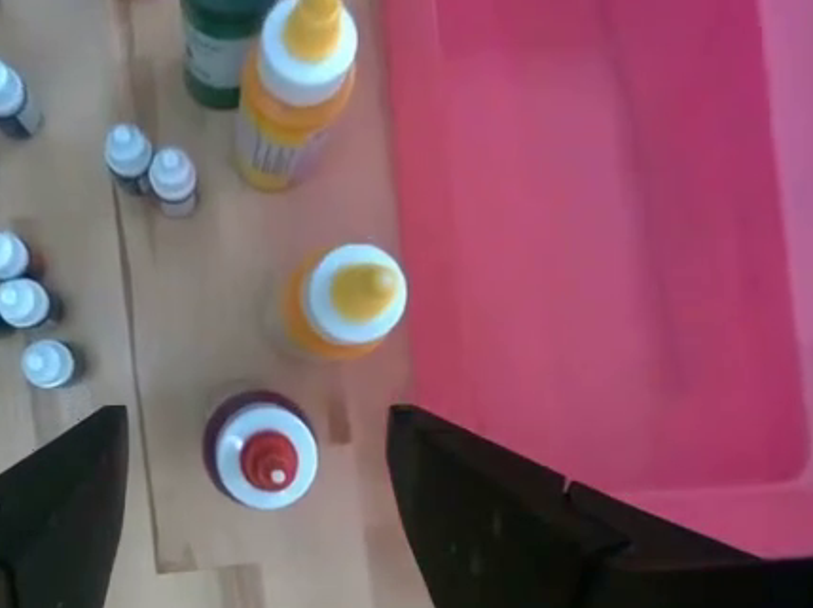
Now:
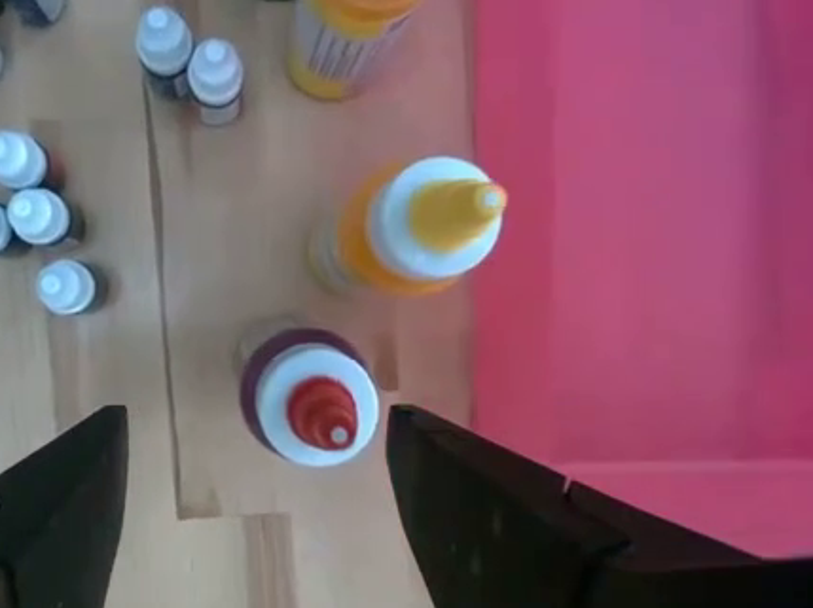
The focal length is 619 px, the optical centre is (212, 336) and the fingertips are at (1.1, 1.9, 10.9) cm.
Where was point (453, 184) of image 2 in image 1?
[359, 268]
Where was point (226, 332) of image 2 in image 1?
[193, 398]
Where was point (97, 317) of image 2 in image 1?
[77, 389]
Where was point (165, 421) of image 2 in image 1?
[143, 483]
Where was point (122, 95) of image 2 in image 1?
[93, 194]
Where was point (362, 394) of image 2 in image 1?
[304, 446]
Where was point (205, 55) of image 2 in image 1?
[162, 162]
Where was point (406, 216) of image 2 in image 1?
[329, 294]
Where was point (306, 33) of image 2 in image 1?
[245, 140]
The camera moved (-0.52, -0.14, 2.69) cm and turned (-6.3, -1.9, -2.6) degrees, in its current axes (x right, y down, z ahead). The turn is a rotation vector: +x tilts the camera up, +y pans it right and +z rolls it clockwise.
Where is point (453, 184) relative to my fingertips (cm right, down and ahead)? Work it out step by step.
Match in image 1: (359, 268)
Lens distortion: small
Without the rotation = (359, 268) rotated by (6.3, 1.9, 2.6) degrees = (388, 205)
Parallax in x = 388 - 453 = -65 px
Pixels from centre = 388 - 212 = 176 px
Depth = (focal length * move right - pixels from centre * move ahead) / parallax = (619 * (-0.52) - 176 * 2.69) / (-65) = (-321.88 - 473.44) / (-65) = -795.32 / (-65) = 12.2 cm
Right of the camera = (x - centre x) * depth / focal length = (453 - 212) * 12.2 / 619 = 4.7 cm
Down from the camera = (y - centre y) * depth / focal length = (184 - 336) * 12.2 / 619 = -3.0 cm
From the fingertips = (right, down, depth) - fingertips = (4.7, -3.0, 12.2) - (1.1, 1.9, 10.9) = (3.6, -4.9, 1.3) cm
Would closing now pinch that exact spot? no
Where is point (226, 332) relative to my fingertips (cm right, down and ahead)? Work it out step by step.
Match in image 1: (193, 398)
Lens distortion: small
Without the rotation = (193, 398) rotated by (6.3, 1.9, 2.6) degrees = (212, 329)
Parallax in x = 212 - 226 = -14 px
Pixels from centre = 212 - 212 = 0 px
Depth = (focal length * move right - pixels from centre * move ahead) / parallax = (619 * (-0.52) - 0 * 2.69) / (-14) = (-321.88 - 0) / (-14) = -321.88 / (-14) = 23.0 cm
Right of the camera = (x - centre x) * depth / focal length = (226 - 212) * 23.0 / 619 = 0.5 cm
Down from the camera = (y - centre y) * depth / focal length = (332 - 336) * 23.0 / 619 = -0.1 cm
From the fingertips = (right, down, depth) - fingertips = (0.5, -0.1, 23.0) - (1.1, 1.9, 10.9) = (-0.6, -2.0, 12.1) cm
Would closing now pinch that exact spot? no
